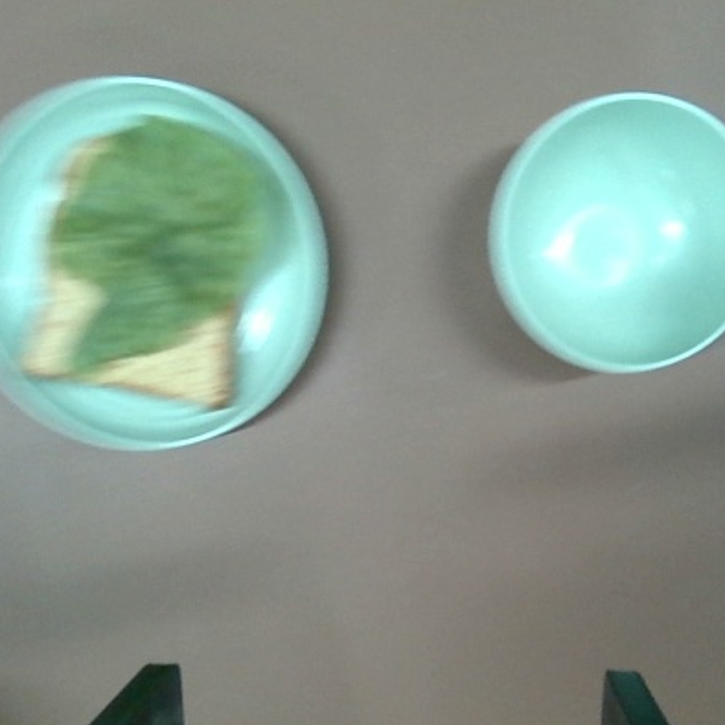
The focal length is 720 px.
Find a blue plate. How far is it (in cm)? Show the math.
Location: (10, 188)
Edges: (138, 78), (138, 449)
Apparent span = 449 - 78 = 371 px
Physical span ≈ 20.0 cm
Depth = focal length · physical span / apparent span = 720 · 20.0 / 371 = 38.8 cm
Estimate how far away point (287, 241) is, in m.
0.40
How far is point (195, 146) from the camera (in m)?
0.37
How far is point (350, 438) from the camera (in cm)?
42.1
